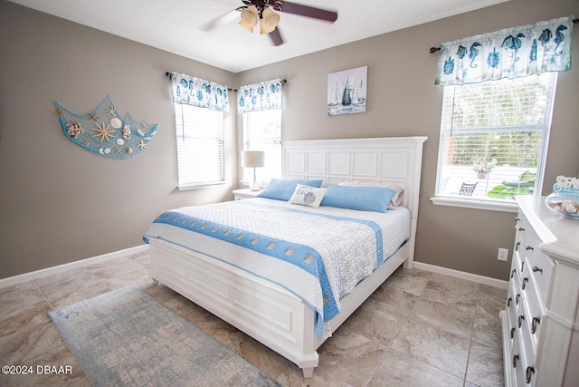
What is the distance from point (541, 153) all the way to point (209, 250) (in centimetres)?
297

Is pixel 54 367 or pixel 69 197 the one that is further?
pixel 69 197

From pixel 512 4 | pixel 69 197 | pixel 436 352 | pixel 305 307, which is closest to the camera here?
pixel 305 307

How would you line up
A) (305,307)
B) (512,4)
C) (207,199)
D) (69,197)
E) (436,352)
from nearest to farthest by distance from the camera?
(305,307) → (436,352) → (512,4) → (69,197) → (207,199)

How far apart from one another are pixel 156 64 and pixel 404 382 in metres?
4.17

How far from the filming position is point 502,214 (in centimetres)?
256

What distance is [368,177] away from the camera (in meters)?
3.27

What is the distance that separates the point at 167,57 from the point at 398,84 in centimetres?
301

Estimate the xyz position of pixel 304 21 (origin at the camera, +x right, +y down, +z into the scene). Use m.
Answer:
(0.13, -1.47, 2.28)

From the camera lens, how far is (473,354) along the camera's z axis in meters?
1.74

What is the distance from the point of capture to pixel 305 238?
174 centimetres

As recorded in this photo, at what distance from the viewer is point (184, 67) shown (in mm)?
3805

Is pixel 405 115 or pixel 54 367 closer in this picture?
pixel 54 367

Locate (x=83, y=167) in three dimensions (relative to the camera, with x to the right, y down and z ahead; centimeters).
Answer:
(-232, -30, 299)

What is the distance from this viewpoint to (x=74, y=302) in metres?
2.32

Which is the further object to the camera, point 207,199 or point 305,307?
point 207,199

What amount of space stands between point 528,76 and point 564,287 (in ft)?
7.93

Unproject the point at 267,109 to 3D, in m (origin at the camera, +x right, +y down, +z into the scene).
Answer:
(-0.34, -1.30, 4.10)

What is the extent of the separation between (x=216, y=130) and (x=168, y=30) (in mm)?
1582

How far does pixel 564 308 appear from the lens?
32.1 inches

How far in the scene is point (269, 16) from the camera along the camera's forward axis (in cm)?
181

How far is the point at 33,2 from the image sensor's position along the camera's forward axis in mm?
2471

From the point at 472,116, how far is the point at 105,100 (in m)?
4.00
